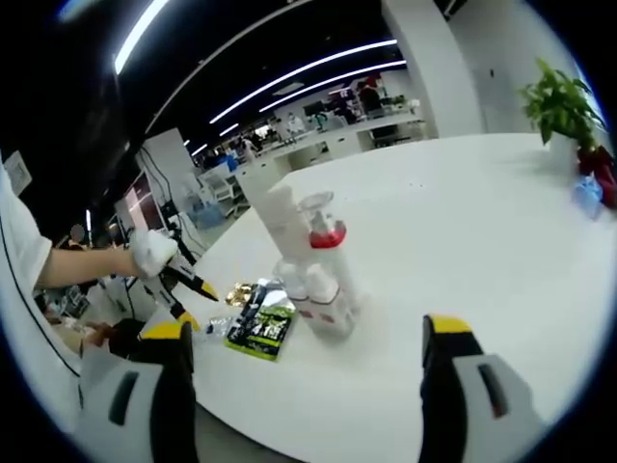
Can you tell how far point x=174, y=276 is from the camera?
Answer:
The camera is 317 mm from point x=174, y=276.
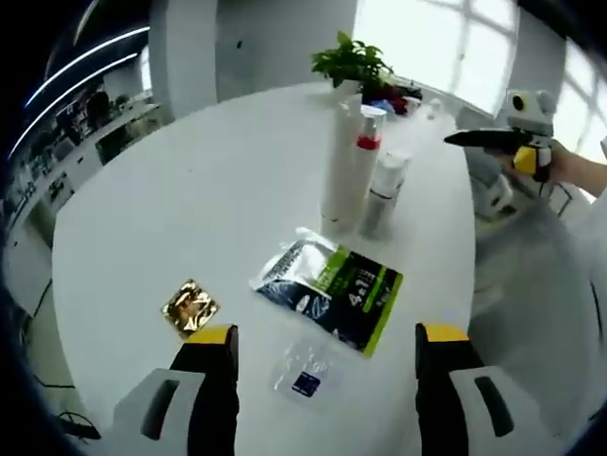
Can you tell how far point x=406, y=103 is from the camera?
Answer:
The camera is 918 mm from point x=406, y=103.
